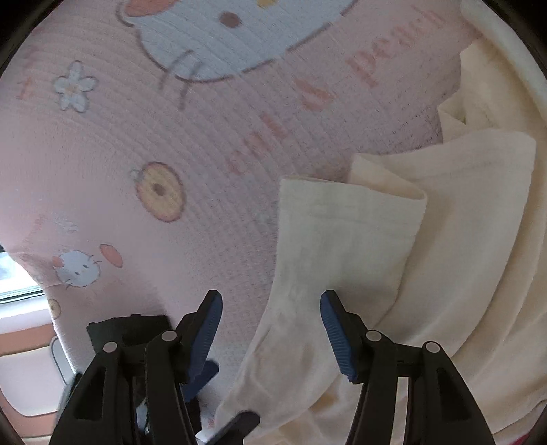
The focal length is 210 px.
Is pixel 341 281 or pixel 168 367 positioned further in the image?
pixel 341 281

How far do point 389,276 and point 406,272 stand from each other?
12 mm

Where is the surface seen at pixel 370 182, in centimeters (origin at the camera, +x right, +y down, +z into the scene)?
(5.0, -2.1, 10.0)

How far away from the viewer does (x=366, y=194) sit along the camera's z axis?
0.094 meters

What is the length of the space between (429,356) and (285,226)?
0.099 meters

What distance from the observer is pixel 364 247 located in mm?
103

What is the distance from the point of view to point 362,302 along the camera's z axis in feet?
0.362

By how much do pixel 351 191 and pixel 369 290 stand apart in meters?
0.058

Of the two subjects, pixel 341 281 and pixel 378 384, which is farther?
pixel 341 281

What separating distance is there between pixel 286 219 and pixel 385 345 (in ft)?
0.269

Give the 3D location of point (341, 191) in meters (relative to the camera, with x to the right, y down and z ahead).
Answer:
(0.033, -0.015, 0.098)

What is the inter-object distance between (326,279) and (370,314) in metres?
0.037

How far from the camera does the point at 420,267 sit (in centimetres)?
9.7

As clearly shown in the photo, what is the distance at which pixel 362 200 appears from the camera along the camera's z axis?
96 millimetres

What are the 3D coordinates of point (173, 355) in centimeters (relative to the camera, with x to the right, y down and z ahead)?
(-3.8, 5.0, 6.3)

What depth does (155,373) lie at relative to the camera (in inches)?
1.88

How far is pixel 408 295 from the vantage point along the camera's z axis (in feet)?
0.329

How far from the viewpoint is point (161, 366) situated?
0.169 ft

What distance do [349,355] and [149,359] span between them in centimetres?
7.5

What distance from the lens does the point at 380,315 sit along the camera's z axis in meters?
0.107
